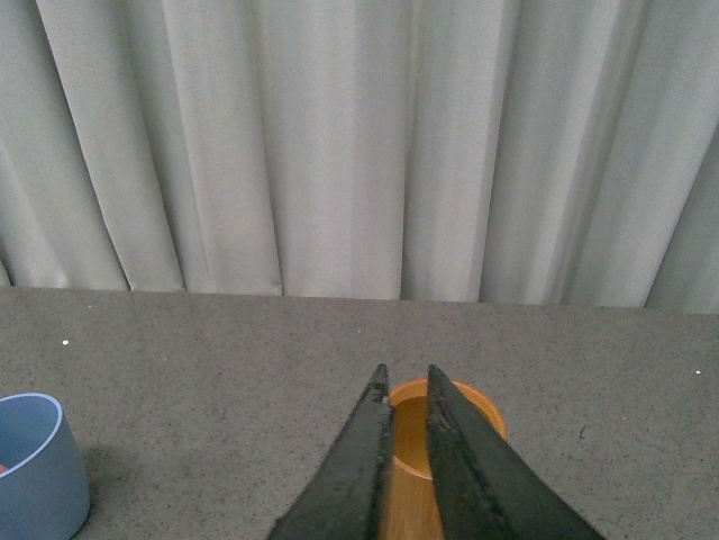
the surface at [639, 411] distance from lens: 45.8 cm
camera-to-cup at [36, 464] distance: 28.8 cm
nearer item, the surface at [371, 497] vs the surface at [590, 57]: The surface at [371, 497]
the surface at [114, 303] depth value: 62.4 cm
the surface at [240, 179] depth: 54.9 cm
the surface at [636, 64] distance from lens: 51.1 cm
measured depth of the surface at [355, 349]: 54.3 cm
